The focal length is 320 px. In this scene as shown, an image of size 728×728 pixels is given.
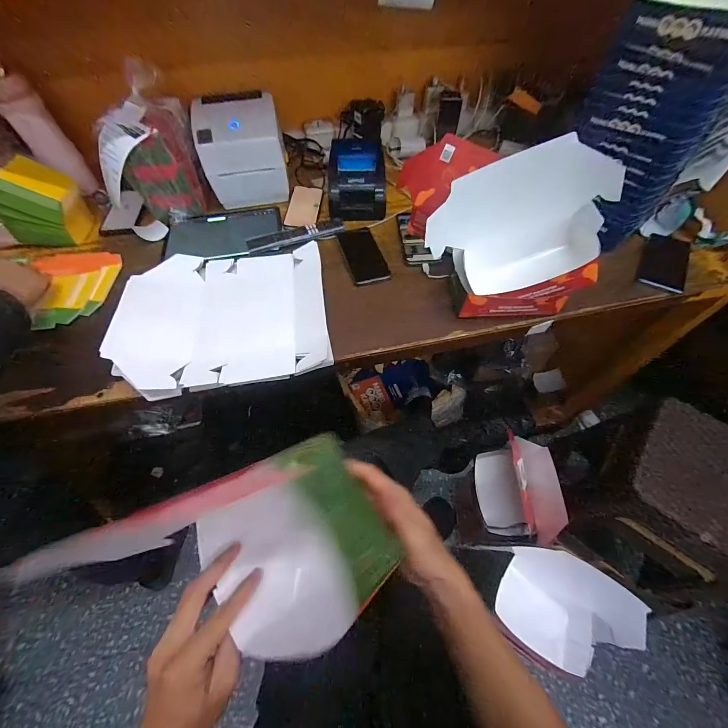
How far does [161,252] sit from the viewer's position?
671 millimetres

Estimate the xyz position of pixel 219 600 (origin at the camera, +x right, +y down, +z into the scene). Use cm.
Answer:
(-13.5, 22.1, 29.6)

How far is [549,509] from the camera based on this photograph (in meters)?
0.74

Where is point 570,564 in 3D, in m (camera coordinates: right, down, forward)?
(0.439, 0.426, 0.674)

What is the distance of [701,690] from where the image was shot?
898 mm

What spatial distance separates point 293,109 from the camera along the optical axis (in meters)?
0.96

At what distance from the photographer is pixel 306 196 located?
2.525 feet

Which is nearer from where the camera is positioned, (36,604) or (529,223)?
(529,223)

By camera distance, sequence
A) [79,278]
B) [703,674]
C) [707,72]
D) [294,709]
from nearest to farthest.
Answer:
[294,709] → [707,72] → [79,278] → [703,674]

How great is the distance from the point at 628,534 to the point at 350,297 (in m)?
1.16

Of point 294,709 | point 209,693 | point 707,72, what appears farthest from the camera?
point 707,72

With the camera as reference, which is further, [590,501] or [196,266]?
[590,501]

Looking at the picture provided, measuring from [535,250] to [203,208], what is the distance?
71.8 centimetres

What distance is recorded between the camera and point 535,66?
0.77 meters

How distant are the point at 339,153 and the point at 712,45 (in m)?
0.59

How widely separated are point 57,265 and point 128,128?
318 mm

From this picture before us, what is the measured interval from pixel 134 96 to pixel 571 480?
163.4 cm

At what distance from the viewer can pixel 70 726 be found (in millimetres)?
867

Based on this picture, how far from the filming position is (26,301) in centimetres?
54.5

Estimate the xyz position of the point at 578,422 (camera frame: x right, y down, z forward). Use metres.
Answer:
(0.764, 0.209, 1.130)

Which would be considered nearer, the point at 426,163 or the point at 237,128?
the point at 426,163

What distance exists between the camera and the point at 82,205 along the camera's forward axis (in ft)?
2.30

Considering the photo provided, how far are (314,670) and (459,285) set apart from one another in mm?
594
